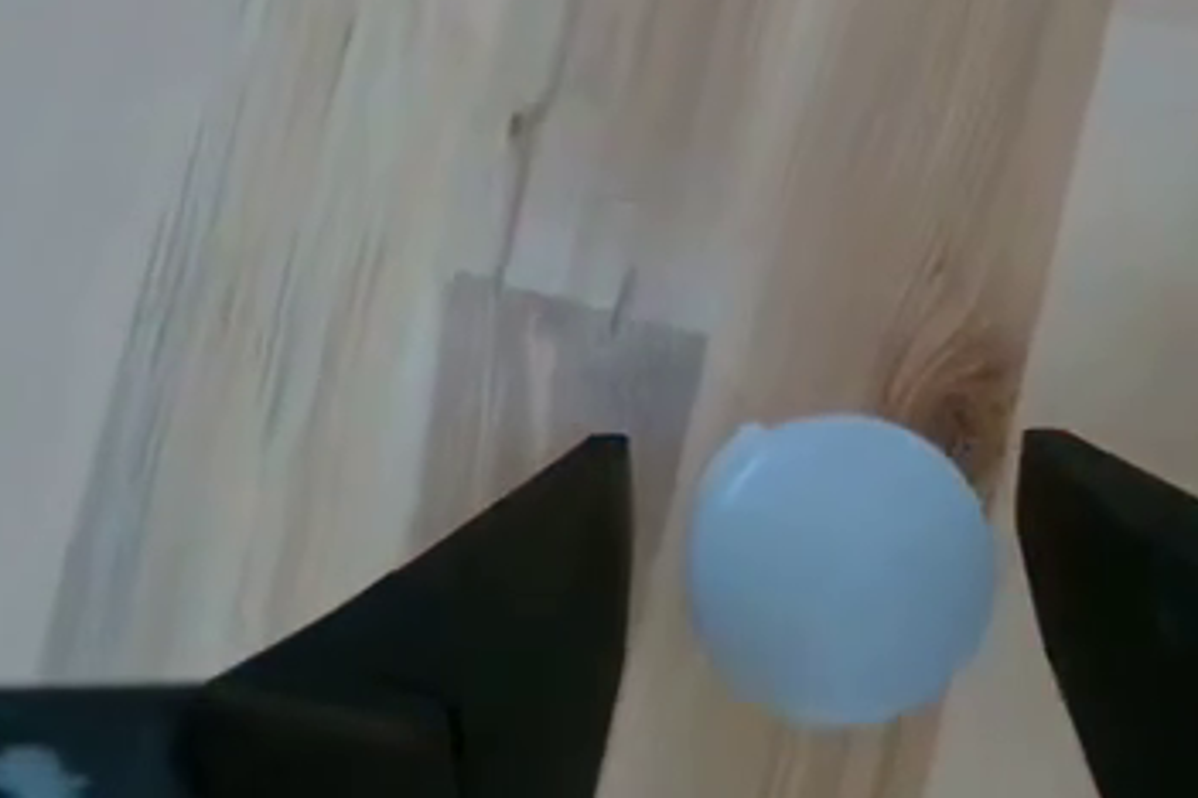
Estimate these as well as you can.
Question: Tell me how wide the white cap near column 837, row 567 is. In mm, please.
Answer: About 26 millimeters

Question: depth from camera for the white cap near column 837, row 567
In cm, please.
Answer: About 9.3 centimeters

